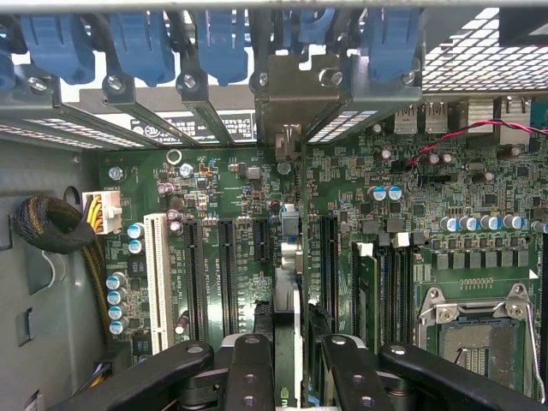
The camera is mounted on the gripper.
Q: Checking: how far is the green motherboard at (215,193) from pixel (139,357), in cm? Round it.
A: about 11 cm
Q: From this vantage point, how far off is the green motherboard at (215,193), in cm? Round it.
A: about 20 cm
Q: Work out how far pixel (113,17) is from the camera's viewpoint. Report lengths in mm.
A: about 75 mm
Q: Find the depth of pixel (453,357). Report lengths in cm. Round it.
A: about 21 cm
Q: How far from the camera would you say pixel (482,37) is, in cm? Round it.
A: about 10 cm
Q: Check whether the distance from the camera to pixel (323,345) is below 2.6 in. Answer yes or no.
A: no
